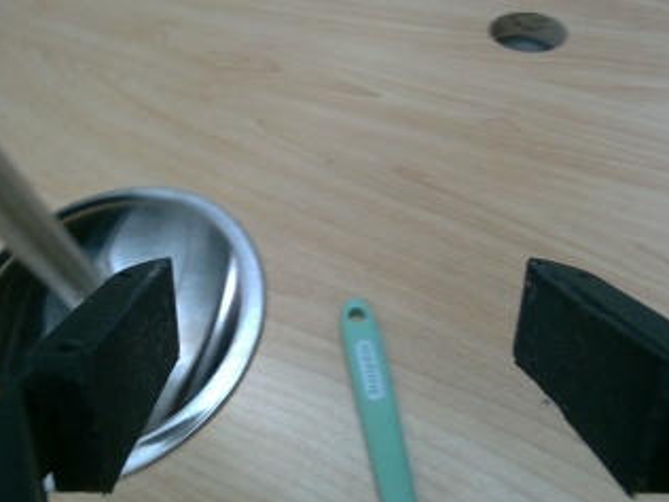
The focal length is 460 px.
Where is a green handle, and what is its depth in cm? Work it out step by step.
Pixel: (377, 401)
Edges: (358, 408), (396, 400)
Size in the image = sqrt((396 - 358)^2 + (408 - 400)^2) = 39 px
Physical size ≈ 1.4 cm
Depth = focal length * physical size / size in the image = 460 * 1.4 / 39 = 16.5 cm
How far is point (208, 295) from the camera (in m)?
0.21
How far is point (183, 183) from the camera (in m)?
0.25
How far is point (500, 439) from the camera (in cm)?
16.6
